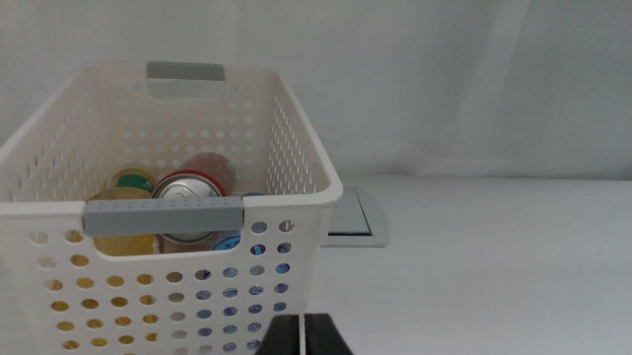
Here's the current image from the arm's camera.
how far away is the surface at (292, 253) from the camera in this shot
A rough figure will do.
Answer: 25 cm
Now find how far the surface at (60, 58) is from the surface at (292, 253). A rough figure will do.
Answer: 37 cm
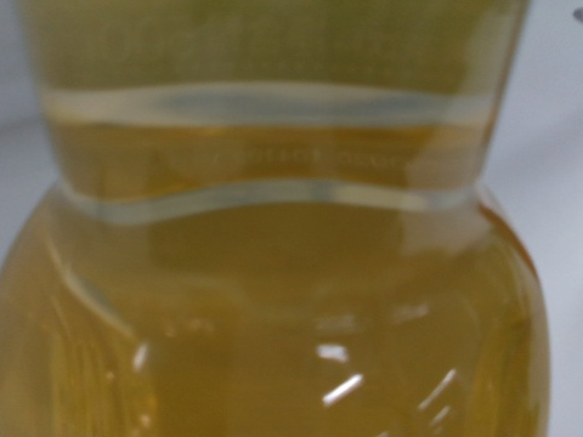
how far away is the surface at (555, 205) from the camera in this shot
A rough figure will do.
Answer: 27 cm
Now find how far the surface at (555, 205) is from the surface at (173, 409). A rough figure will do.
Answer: 20 cm
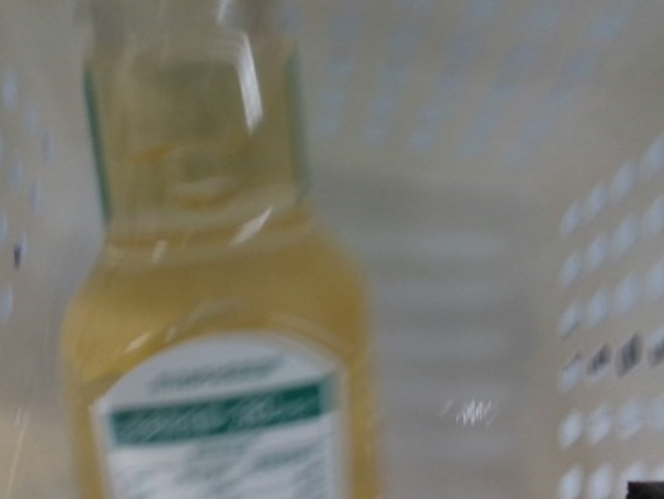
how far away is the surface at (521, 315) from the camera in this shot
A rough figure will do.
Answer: 26 cm
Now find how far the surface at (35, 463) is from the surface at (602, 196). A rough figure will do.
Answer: 18 cm
